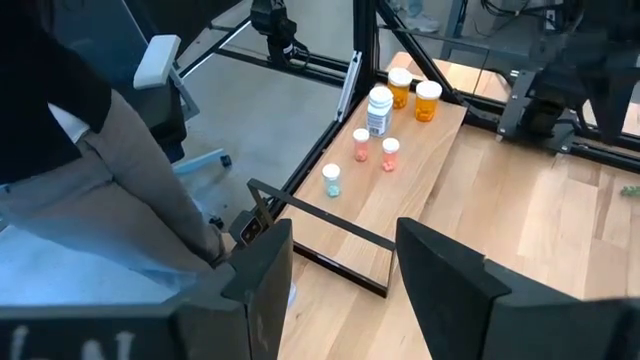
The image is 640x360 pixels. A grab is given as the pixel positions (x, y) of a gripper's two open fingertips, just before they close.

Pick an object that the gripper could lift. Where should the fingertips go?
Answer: [[318, 183], [347, 180]]

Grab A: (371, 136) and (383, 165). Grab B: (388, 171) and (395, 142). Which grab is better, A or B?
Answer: B

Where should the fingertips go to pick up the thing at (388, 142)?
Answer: [[376, 155], [403, 157]]

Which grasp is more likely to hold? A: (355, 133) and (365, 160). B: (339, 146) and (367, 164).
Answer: A

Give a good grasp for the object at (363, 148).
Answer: [[349, 146], [373, 146]]

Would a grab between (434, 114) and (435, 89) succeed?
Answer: Yes

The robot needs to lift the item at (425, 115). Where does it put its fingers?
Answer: [[411, 101], [442, 100]]

